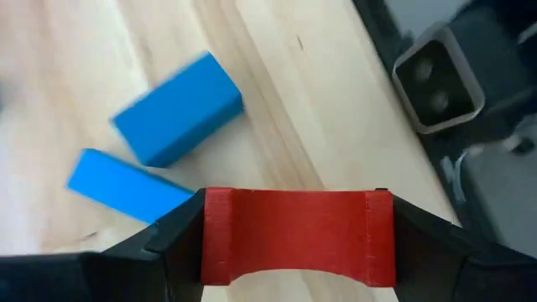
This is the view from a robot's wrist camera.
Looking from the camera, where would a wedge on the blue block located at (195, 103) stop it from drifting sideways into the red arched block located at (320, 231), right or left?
right

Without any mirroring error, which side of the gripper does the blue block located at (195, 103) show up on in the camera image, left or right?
left

